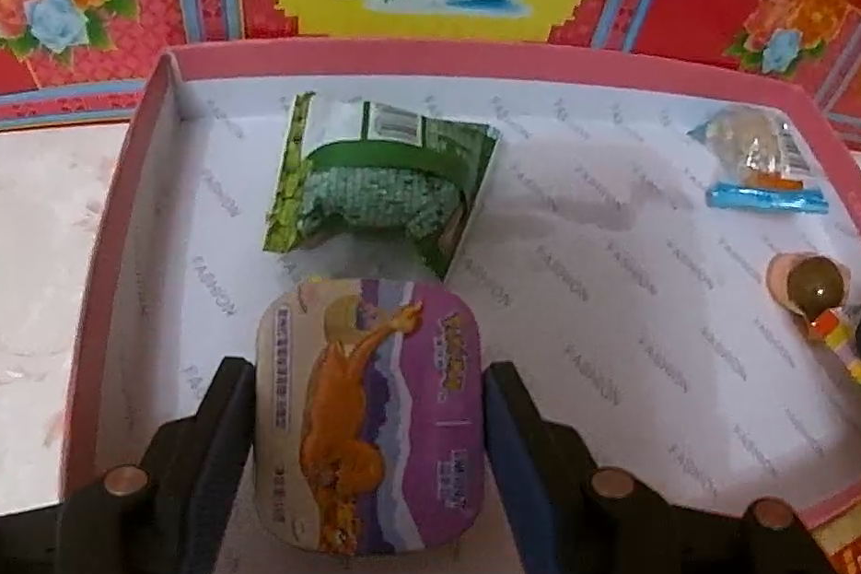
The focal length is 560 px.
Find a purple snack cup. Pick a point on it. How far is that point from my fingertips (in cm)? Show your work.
Where the fingertips would meet: pixel (362, 373), depth ≈ 13.1 cm
Purple snack cup: pixel (377, 417), depth ≈ 10.4 cm
Ahead = object depth − fingertip depth = 10.4 − 13.1 = -2.7 cm
Right of the fingertips ≈ 0.3 cm
Down from the fingertips ≈ 0.2 cm
Distance = √(ahead² + right² + down²) = √((-2.7)² + 0.3² + 0.2²) = 2.7 cm
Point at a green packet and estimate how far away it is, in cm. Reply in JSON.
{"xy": [377, 188], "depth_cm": 14.9}
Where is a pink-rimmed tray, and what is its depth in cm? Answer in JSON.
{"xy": [110, 243], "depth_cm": 13.7}
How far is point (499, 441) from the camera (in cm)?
10.1
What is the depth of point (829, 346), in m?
0.145
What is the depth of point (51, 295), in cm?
15.6
